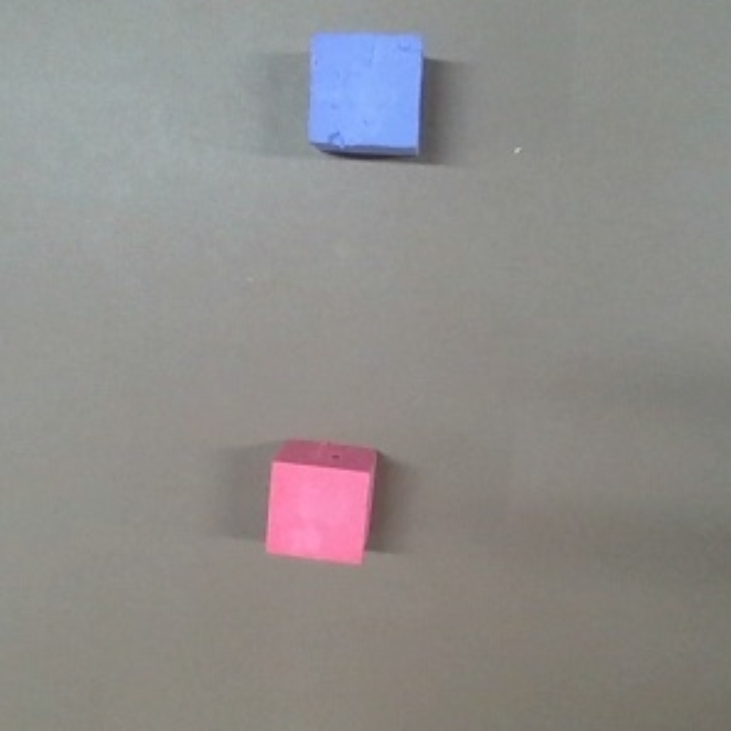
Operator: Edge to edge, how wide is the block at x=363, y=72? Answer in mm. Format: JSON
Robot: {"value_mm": 60}
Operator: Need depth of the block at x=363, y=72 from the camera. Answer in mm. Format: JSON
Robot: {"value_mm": 521}
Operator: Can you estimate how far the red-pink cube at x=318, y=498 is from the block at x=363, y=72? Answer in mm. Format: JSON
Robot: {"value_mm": 243}
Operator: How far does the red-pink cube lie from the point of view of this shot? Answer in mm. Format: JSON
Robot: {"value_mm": 574}
